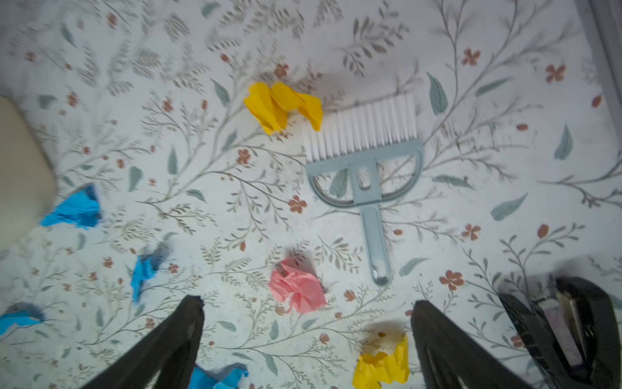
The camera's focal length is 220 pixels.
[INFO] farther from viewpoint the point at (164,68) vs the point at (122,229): the point at (122,229)
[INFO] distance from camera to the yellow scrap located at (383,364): 199 mm
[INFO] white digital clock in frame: no
